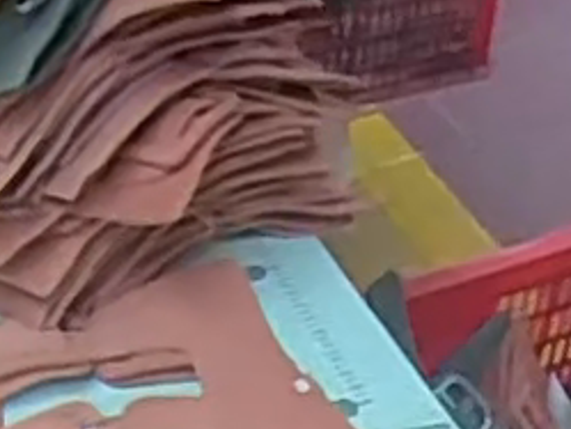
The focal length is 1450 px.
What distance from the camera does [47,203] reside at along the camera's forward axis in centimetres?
62.4

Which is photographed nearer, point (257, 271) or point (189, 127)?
point (189, 127)

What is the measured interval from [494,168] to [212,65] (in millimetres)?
1390

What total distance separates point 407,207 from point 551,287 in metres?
0.905

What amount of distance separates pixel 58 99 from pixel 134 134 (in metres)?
0.035

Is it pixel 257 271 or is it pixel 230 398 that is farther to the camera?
pixel 257 271

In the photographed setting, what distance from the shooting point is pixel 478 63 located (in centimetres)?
155.7

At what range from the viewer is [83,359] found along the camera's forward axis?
650mm

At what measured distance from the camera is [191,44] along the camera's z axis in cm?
63.9

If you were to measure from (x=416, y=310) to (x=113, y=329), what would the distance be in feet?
1.283

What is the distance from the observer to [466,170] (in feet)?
6.517

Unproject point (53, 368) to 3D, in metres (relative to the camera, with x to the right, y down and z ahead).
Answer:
(-0.102, 0.068, 0.643)

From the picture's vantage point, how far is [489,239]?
2.028 meters

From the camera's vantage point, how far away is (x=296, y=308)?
707 mm

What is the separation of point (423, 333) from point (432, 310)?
0.022 meters

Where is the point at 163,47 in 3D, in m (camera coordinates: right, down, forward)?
(-0.052, -0.072, 0.636)

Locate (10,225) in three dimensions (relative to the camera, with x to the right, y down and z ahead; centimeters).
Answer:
(-11.9, 0.5, 63.8)

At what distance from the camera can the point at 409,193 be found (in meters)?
1.973

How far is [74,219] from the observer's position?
2.050 feet

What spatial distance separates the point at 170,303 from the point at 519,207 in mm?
1396
